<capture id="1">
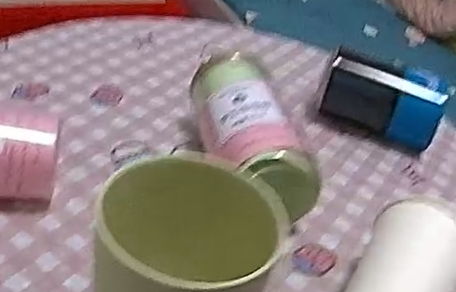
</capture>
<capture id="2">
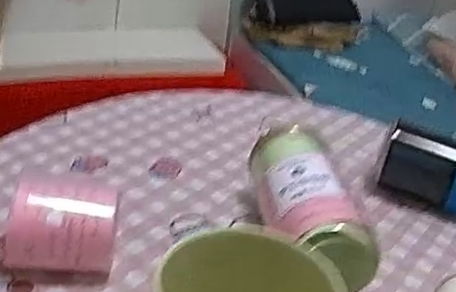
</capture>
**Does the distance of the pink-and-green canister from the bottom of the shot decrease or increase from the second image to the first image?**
increase

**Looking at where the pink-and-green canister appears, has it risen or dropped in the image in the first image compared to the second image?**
risen

